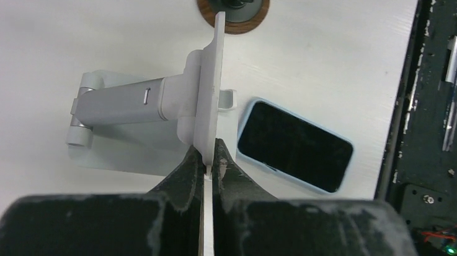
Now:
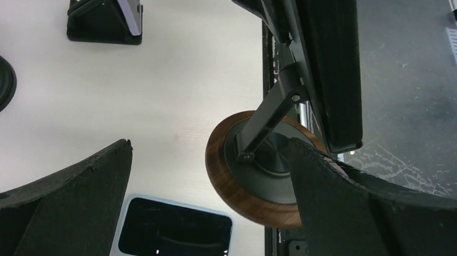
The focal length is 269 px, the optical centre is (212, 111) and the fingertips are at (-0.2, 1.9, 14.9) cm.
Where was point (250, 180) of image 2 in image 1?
out of view
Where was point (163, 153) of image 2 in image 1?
[291, 60]
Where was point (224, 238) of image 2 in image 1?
[342, 164]
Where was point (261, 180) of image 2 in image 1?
out of view
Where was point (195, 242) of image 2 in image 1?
[312, 161]
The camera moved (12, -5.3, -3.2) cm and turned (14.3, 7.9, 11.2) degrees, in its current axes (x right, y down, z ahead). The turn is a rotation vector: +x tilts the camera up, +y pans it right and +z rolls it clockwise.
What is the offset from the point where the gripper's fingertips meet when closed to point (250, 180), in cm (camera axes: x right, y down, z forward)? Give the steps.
In image 1: out of view, so can't triangulate
Estimated depth ≈ 17.3 cm
Right of the camera = (x − centre x) × depth ÷ focal length = (250 − 212) × 17.3 ÷ 269 = 2.4 cm
Down from the camera = (y − centre y) × depth ÷ focal length = (180 − 111) × 17.3 ÷ 269 = 4.4 cm
From the fingertips = (right, down, depth) − fingertips = (2.4, 4.4, 17.3) − (-0.2, 1.9, 14.9) = (2.6, 2.5, 2.4) cm
Would the fingertips close on that exact spot? no
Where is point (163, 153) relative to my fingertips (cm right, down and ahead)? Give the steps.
In image 1: (291, 60)
Lens distortion: small
Corrected for the turn = (291, 60) rotated by (-14.3, -7.9, -11.2) degrees = (247, 118)
Parallax in x = 247 − 163 = 84 px
Pixels from centre = 247 − 212 = 35 px
Depth = (focal length × move right − pixels from centre × move ahead) ÷ parallax = (269 × 12 − 35 × (-3.2)) ÷ 84 = (3228 − (-112)) ÷ 84 = 3340 ÷ 84 = 39.8 cm
Right of the camera = (x − centre x) × depth ÷ focal length = (163 − 212) × 39.8 ÷ 269 = -7.2 cm
Down from the camera = (y − centre y) × depth ÷ focal length = (153 − 111) × 39.8 ÷ 269 = 6.2 cm
From the fingertips = (right, down, depth) − fingertips = (-7.2, 6.2, 39.8) − (-0.2, 1.9, 14.9) = (-7.0, 4.3, 24.9) cm
Would the fingertips close on that exact spot? no
